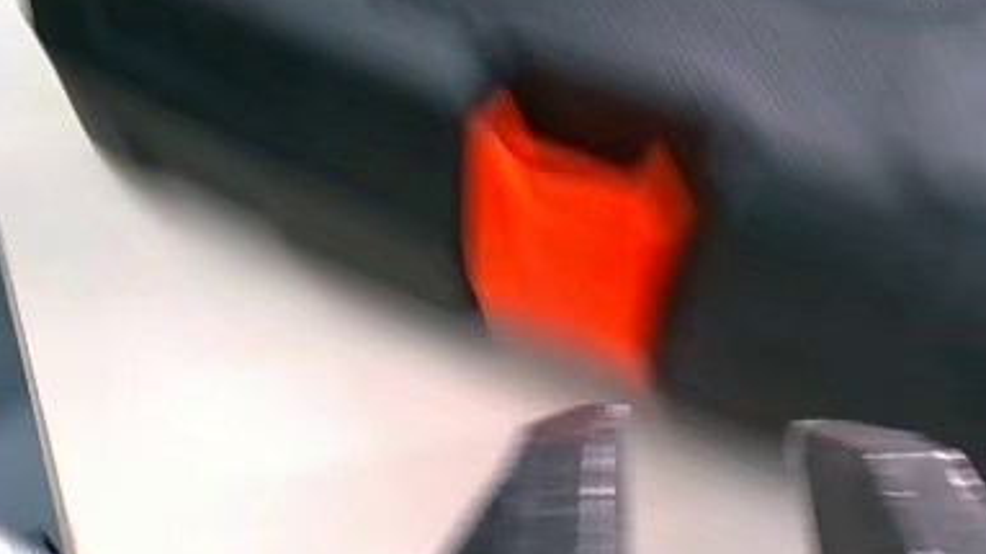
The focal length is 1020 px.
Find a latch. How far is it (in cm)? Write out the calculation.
Location: (572, 228)
Endpoints: (461, 202), (675, 274)
Size in pixels = √((675 - 461)² + (274 - 202)²) = 226 px
Actual size ≈ 3.4 cm
Distance from the camera = focal length × actual size / size in pixels = 1020 × 3.4 / 226 = 15.3 cm
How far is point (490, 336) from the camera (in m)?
0.184
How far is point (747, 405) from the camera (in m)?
0.149
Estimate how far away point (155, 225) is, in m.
0.191
